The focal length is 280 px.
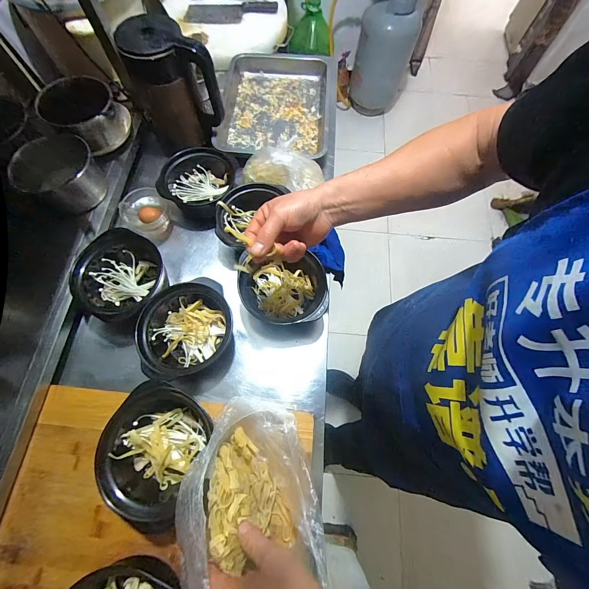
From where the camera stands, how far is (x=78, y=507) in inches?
18.28

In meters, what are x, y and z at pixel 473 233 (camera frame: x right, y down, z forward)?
(0.961, -0.327, 1.526)

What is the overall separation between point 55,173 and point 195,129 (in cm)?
31.8

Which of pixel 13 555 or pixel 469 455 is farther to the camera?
pixel 13 555

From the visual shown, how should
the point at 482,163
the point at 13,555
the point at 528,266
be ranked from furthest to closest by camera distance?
1. the point at 13,555
2. the point at 482,163
3. the point at 528,266

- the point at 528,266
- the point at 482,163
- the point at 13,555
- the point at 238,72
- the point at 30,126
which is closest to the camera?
the point at 528,266

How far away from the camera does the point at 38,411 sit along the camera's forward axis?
517mm

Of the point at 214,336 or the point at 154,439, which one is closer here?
the point at 154,439

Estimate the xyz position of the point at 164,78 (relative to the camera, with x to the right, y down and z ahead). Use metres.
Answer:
(-0.272, -0.452, 0.594)

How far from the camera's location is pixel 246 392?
55.7 centimetres

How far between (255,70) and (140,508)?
3.524 feet

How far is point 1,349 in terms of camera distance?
1.679 feet

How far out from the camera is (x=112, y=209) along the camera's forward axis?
2.158 feet

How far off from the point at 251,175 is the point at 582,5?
85.51 inches

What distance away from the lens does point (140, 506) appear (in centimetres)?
40.3

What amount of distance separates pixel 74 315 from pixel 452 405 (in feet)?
2.170

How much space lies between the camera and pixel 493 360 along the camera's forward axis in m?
0.230

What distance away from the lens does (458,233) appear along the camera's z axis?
154.4 centimetres

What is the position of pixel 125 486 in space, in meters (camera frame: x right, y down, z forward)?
(-0.265, 0.302, 0.446)

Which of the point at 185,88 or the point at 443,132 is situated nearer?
the point at 443,132

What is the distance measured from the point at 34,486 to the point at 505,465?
677mm

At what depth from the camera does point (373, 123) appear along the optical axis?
183.3 centimetres

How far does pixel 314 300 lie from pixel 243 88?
697mm
